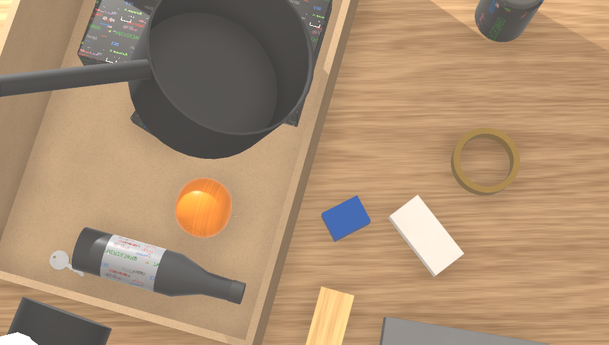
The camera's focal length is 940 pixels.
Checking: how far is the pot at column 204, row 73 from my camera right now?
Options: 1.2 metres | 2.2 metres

1.2 metres

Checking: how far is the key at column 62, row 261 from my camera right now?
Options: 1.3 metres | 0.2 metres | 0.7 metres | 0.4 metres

1.3 metres

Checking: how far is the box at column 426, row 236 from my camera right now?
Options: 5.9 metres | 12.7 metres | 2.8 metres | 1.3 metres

1.3 metres

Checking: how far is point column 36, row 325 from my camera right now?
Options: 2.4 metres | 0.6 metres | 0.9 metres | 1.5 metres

0.9 metres

